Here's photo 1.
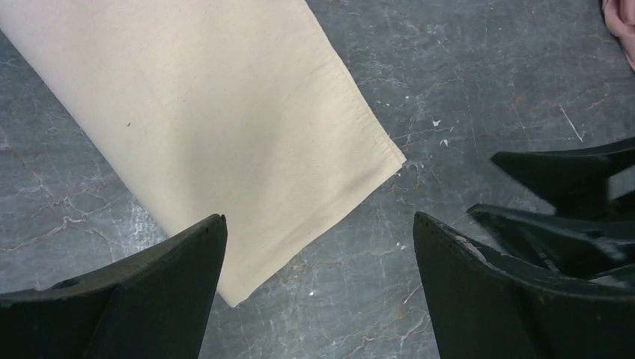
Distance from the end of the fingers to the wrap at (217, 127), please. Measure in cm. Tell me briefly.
About 12.5 cm from the wrap at (217, 127).
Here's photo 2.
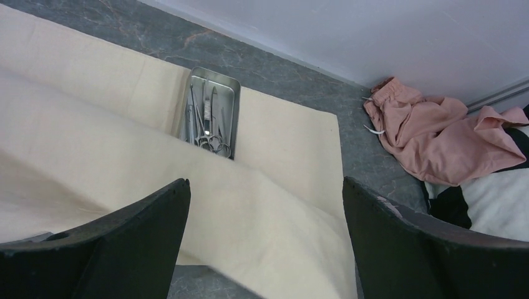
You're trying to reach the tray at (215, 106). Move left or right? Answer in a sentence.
That's left.
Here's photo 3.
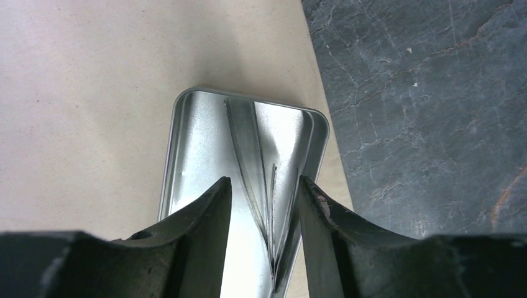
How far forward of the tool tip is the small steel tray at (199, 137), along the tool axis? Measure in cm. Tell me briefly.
Something like 3.5 cm.
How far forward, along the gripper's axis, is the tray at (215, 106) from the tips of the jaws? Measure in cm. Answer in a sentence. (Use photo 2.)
It's 27.6 cm.
